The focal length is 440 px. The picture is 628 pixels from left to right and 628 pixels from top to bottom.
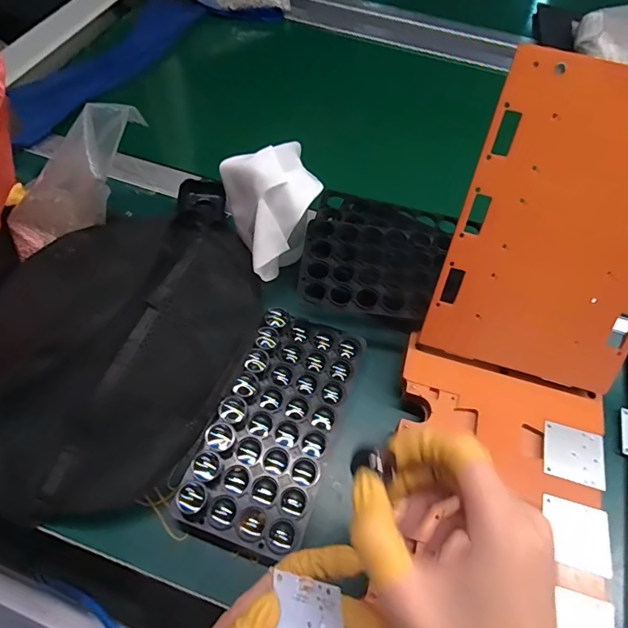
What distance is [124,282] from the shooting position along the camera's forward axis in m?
0.415

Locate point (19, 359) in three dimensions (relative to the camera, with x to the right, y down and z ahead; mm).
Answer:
(-253, 39, 379)

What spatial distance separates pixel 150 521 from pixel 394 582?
0.235 m

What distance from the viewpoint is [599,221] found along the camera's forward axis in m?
0.330

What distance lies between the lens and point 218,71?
0.777 m

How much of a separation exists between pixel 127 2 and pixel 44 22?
14.4cm

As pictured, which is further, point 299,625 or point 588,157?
point 588,157

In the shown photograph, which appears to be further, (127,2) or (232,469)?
(127,2)

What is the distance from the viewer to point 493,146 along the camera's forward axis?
32.7cm

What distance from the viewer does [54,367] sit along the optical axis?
382mm

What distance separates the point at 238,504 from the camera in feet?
1.091

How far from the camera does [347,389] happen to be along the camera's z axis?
391 millimetres

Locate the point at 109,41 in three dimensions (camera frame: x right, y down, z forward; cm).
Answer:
(-32.0, -42.6, 68.8)

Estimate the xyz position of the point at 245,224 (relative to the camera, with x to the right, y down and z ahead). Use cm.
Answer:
(-6.6, -8.6, 42.3)

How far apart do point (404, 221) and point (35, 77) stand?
558 millimetres

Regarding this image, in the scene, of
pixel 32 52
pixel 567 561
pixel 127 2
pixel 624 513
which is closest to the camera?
pixel 567 561

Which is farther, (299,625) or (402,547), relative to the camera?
(299,625)

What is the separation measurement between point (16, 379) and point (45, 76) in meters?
0.476

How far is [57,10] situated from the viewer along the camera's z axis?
72.1 cm

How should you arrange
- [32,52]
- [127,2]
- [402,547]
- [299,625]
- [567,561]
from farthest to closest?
[127,2] > [32,52] > [567,561] > [299,625] > [402,547]

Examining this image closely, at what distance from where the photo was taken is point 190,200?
49.9 cm

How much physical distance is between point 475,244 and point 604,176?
0.322 ft

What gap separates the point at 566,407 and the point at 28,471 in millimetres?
440
